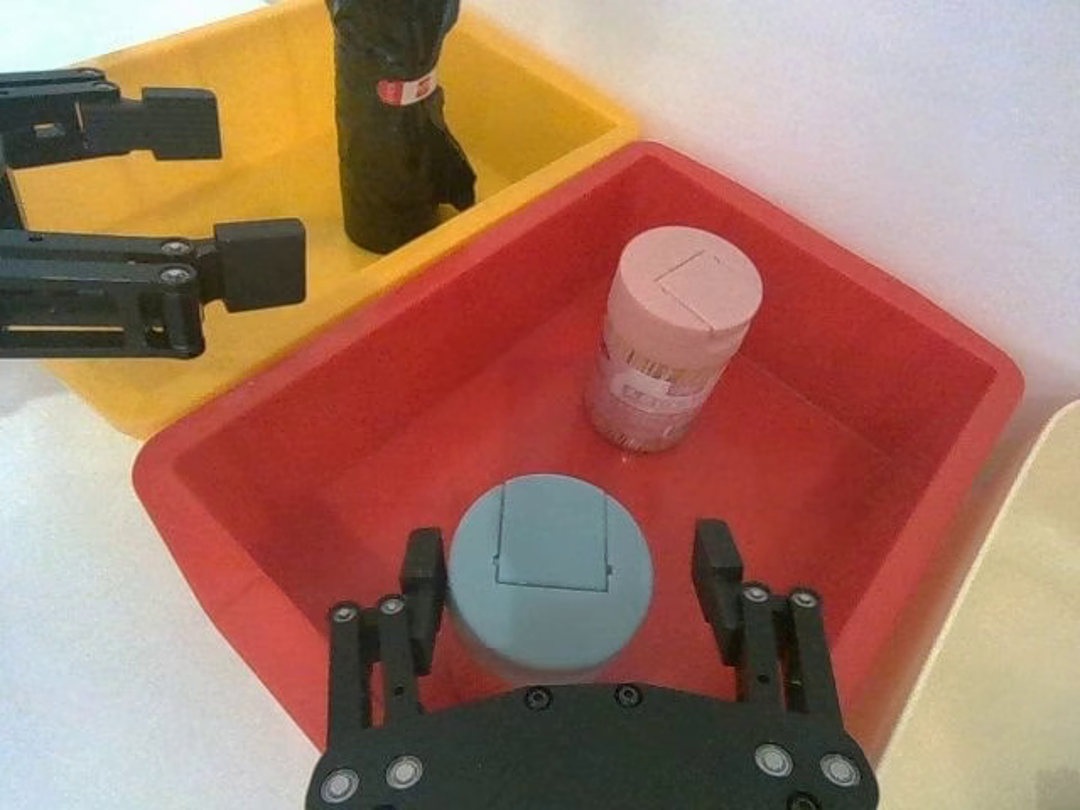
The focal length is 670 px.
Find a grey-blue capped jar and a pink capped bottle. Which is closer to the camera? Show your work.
Grey-blue capped jar: at (549, 574), depth: about 15.6 cm
Pink capped bottle: at (670, 336), depth: about 21.5 cm
Compare the depths: 15.6 < 21.5
Closer to the camera: grey-blue capped jar
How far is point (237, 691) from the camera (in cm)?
21.2
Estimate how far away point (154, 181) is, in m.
0.31
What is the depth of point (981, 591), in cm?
25.8
